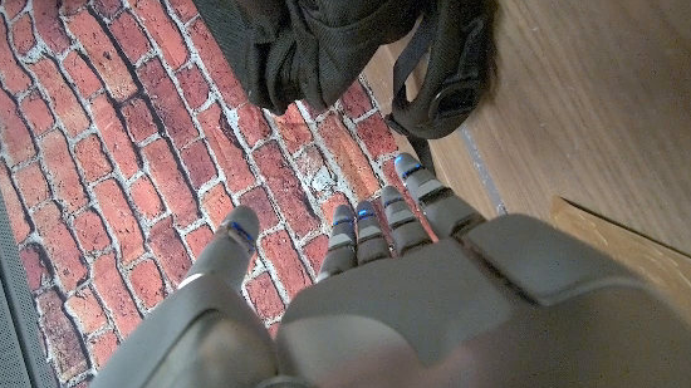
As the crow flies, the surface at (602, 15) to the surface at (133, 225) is 73 cm.
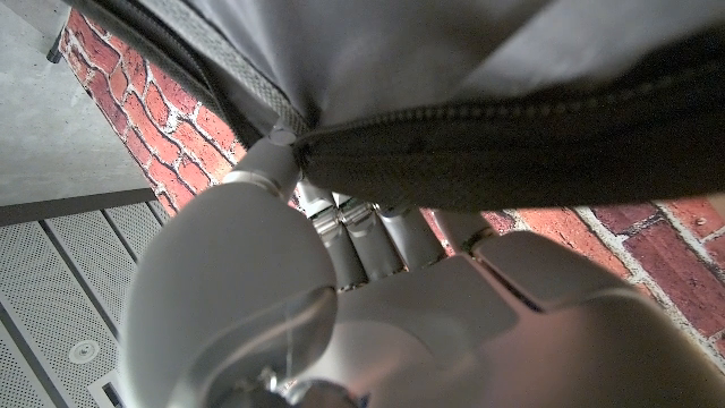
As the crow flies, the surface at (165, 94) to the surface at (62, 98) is 58 cm.
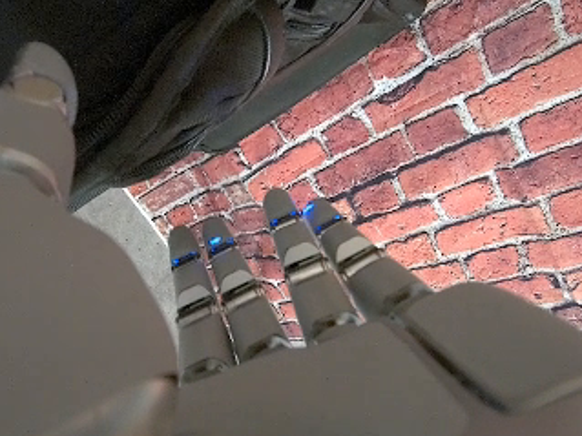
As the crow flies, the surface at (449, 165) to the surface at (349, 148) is 18 cm.
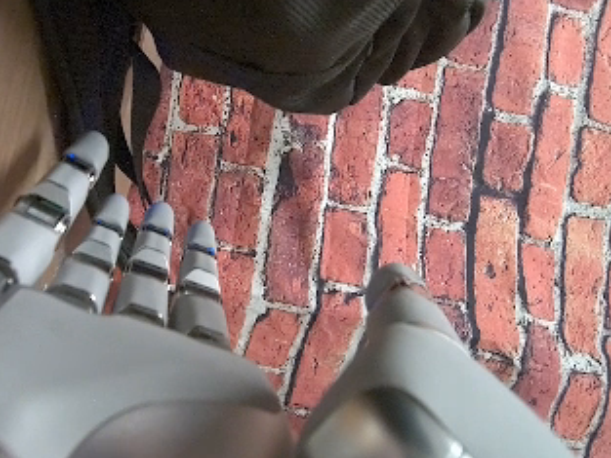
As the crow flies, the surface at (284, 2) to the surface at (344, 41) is 4 cm.
